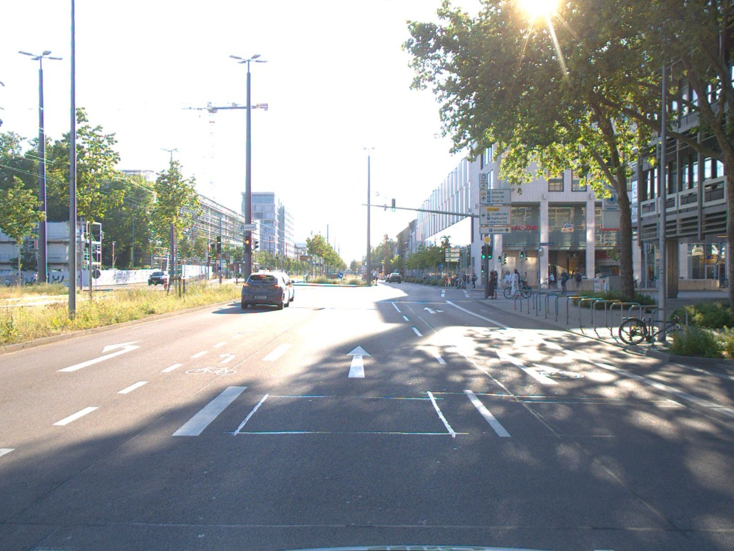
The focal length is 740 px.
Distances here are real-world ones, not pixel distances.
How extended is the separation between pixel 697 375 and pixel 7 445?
1072 cm

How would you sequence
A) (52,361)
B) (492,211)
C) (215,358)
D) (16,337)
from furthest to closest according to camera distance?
1. (492,211)
2. (16,337)
3. (215,358)
4. (52,361)

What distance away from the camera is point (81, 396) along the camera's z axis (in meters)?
9.24

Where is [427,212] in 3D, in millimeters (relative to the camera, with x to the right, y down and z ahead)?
(3918, -3903, 48073)

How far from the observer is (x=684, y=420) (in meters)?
8.46

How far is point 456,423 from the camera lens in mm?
7849

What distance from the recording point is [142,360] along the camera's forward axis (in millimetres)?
12831

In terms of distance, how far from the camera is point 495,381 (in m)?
11.1

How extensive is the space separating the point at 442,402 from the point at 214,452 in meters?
3.55

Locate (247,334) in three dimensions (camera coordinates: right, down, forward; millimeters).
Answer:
(-3014, 1401, 18768)

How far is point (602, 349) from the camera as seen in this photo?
17.1 meters

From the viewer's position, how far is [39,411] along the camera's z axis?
8.31m

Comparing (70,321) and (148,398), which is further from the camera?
(70,321)

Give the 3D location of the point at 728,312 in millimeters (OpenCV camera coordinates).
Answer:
(10960, 1068, 22168)

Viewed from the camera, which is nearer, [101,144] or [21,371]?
[21,371]

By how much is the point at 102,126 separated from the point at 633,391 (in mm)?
17353

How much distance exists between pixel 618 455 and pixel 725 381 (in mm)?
6392

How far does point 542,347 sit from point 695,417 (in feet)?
28.4

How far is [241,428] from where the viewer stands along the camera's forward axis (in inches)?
299

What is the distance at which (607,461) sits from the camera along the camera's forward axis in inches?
251

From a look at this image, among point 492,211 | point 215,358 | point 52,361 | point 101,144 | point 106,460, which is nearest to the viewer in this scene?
point 106,460

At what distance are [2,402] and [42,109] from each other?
4371 cm
